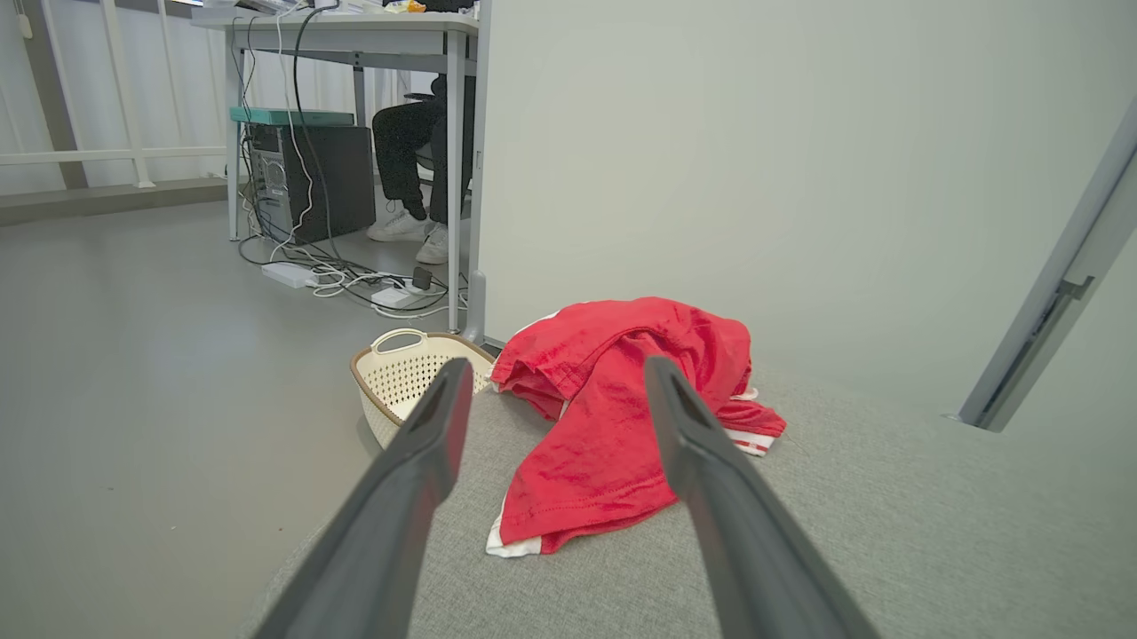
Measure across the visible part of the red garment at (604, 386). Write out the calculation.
Physical size ~ 16.9 cm
Edge pixels: (572, 306), (655, 511)
Size in pixels = sqrt((655 - 572)**2 + (511 - 306)**2) = 221 px
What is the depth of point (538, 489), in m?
0.266
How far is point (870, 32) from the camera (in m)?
0.598
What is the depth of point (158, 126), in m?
1.774
